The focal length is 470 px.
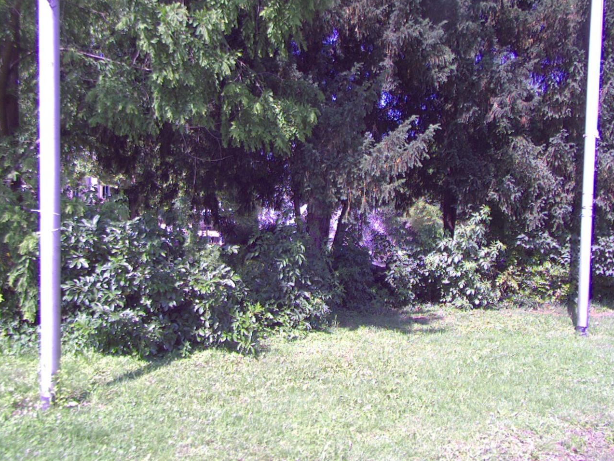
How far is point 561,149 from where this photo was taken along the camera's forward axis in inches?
389

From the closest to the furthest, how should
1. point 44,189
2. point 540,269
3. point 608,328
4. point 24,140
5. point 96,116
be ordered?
point 44,189 → point 96,116 → point 24,140 → point 608,328 → point 540,269

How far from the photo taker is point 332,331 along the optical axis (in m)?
6.67

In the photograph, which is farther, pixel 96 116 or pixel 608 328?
pixel 608 328

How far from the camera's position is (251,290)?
6.78m

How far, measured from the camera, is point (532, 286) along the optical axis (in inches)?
417

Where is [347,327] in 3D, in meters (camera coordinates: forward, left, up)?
(7.19, -0.60, -1.40)

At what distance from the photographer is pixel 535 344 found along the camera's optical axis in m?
6.38

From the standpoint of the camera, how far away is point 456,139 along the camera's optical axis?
1025 cm

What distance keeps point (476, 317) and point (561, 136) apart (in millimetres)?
4741

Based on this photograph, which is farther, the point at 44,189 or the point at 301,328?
the point at 301,328

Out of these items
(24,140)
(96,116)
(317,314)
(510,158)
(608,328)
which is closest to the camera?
(96,116)

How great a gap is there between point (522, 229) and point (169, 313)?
817 cm

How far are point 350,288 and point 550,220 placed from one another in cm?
434

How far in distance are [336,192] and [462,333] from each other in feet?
9.23

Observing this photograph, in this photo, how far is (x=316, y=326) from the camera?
6995 millimetres

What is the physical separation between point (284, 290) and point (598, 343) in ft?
13.8

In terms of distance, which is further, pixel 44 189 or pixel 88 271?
pixel 88 271

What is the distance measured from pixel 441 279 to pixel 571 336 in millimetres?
3210

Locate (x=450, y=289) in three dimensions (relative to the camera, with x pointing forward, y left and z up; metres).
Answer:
(10.28, -2.97, -1.19)

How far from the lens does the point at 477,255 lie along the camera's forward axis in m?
10.1

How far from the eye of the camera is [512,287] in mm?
10947

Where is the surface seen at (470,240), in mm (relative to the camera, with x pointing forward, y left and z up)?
(10075, -3292, -202)
